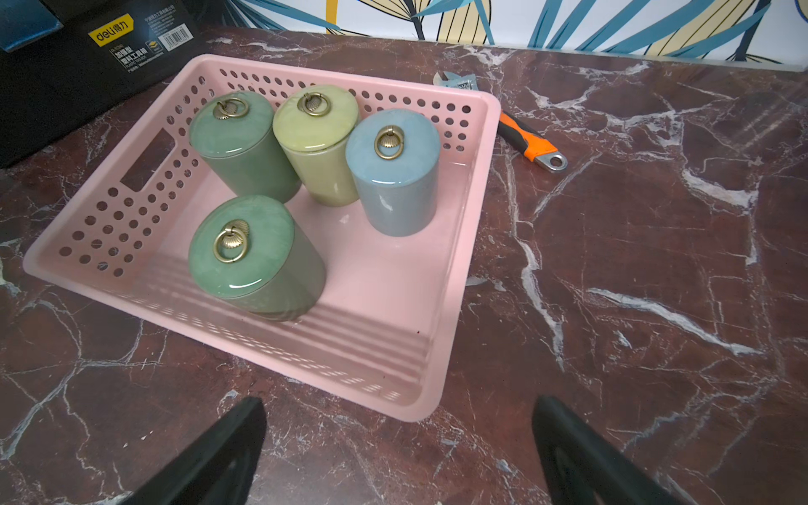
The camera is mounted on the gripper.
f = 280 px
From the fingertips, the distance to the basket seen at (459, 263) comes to 11.5cm.
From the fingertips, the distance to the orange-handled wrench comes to 32.0cm.
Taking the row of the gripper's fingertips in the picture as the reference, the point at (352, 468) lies below it.
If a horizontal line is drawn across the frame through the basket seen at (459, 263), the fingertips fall below it.
